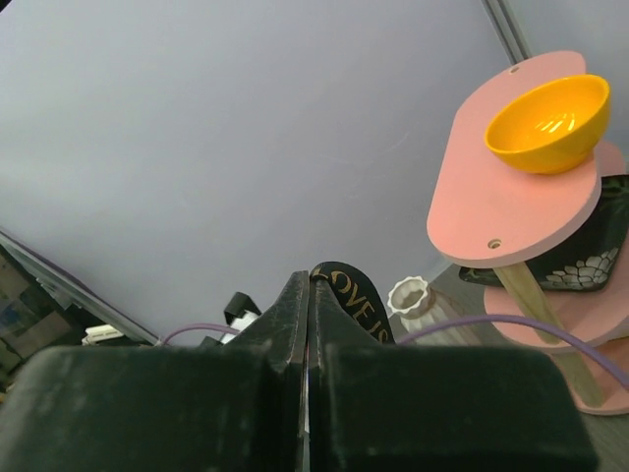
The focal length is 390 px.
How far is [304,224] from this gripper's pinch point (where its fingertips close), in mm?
714

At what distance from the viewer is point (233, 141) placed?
0.755m

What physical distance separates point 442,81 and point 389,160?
0.195 meters

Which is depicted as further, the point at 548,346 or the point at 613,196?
the point at 613,196

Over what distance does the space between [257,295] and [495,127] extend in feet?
2.126

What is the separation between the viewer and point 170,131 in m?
0.721

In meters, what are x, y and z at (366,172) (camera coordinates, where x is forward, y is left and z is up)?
(0.844, -0.110, 0.138)

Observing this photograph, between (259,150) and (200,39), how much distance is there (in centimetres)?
22.1

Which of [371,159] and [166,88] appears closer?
[166,88]

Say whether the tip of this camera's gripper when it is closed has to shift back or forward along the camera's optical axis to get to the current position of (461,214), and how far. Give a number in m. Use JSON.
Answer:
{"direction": "forward", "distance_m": 0.292}

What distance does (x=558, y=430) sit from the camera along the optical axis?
0.099ft

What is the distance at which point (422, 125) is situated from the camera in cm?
83.1

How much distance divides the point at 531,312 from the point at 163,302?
73.2 cm

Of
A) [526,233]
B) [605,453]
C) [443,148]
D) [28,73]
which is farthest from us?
[443,148]

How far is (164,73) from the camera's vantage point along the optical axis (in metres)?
0.679

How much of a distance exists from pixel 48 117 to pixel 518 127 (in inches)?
29.02

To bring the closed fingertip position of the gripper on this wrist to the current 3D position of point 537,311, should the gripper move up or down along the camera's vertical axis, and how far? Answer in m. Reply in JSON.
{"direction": "down", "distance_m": 0.063}

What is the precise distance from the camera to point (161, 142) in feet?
2.376

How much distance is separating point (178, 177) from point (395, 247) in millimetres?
520

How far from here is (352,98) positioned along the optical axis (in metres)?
0.775

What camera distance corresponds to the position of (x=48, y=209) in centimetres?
72.7

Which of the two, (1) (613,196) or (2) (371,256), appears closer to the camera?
(1) (613,196)

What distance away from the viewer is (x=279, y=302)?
0.355 ft

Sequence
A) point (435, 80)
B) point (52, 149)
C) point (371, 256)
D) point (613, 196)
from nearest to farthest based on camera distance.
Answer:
point (613, 196) < point (52, 149) < point (435, 80) < point (371, 256)

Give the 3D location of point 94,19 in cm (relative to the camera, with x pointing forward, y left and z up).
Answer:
(62.4, 36.2, 35.4)

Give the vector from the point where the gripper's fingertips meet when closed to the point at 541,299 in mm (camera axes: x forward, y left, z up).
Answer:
(255, -241, -50)

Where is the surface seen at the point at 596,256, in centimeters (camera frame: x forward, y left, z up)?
(46.3, -34.0, -2.5)
